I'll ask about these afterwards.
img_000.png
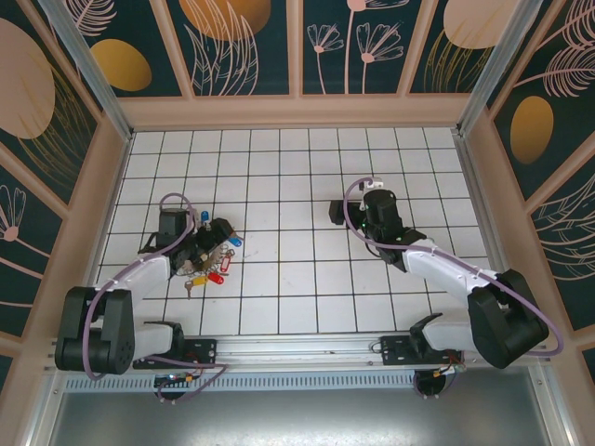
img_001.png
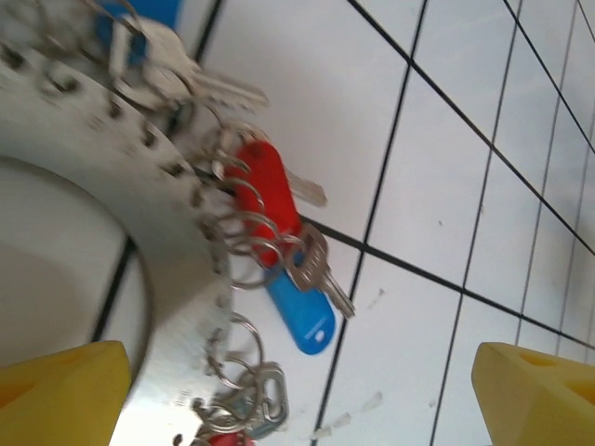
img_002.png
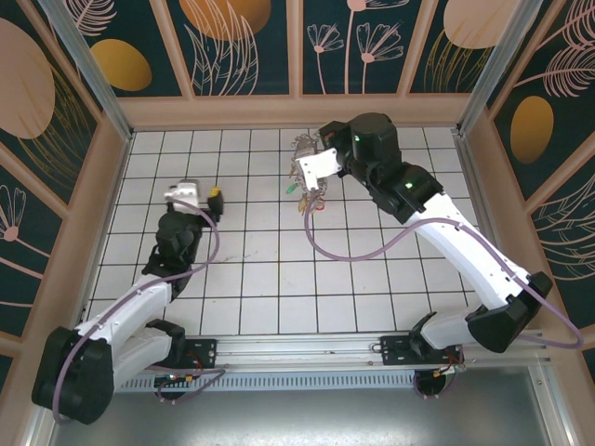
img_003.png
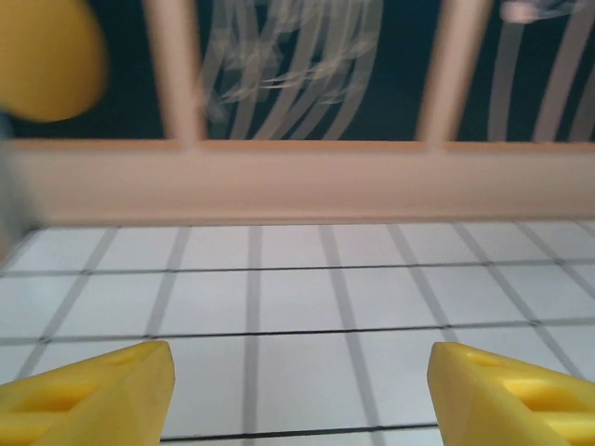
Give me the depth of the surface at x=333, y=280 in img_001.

16.0 centimetres.

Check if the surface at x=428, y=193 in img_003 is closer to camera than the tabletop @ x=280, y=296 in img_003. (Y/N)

N.

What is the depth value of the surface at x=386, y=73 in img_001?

17.7 centimetres.

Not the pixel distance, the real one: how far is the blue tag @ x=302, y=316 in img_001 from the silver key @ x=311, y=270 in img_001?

1.8 centimetres.

